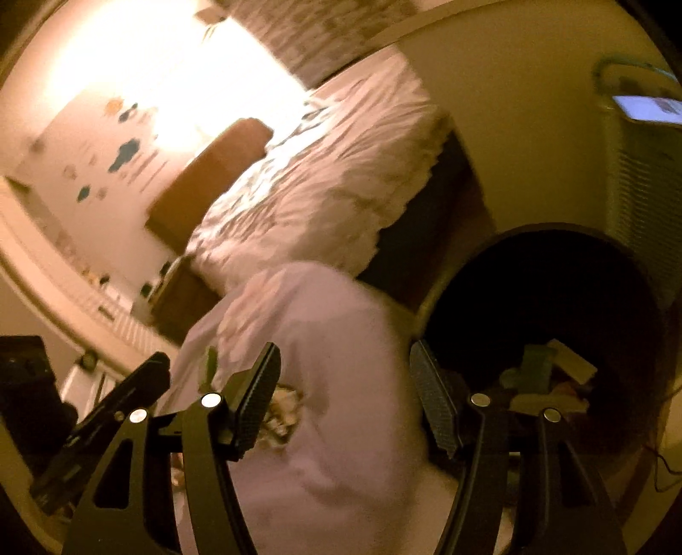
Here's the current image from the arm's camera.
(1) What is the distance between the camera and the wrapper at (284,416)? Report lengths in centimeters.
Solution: 22.2 cm
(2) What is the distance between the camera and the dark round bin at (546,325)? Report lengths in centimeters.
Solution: 32.1 cm
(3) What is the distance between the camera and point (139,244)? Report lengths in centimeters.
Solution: 185.5 cm
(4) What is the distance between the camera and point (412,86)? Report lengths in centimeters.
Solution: 87.8 cm
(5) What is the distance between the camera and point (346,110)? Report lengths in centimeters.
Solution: 143.9 cm
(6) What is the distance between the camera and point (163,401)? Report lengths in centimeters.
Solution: 42.6 cm
